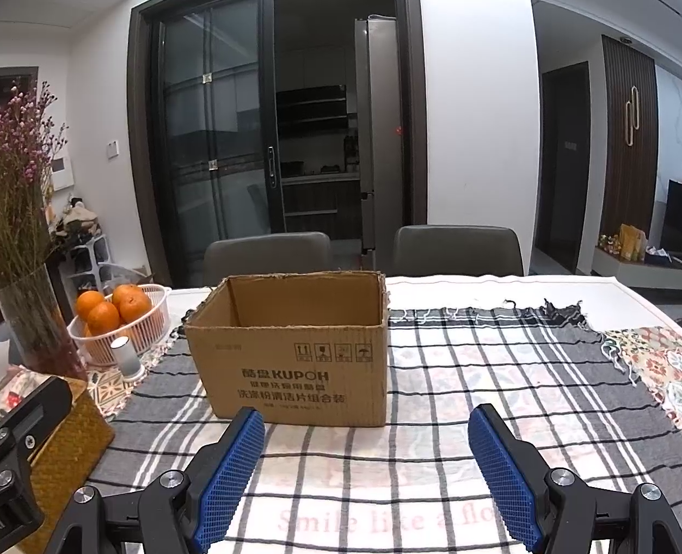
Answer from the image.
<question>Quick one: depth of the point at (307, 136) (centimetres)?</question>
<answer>361.1 cm.</answer>
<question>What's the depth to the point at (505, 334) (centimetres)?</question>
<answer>55.4 cm.</answer>
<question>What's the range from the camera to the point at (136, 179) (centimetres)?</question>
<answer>158.9 cm.</answer>
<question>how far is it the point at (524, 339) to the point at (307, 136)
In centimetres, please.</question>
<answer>360.5 cm.</answer>
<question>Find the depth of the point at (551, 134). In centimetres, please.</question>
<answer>285.9 cm.</answer>
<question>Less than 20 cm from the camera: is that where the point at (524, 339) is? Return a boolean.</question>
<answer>False</answer>
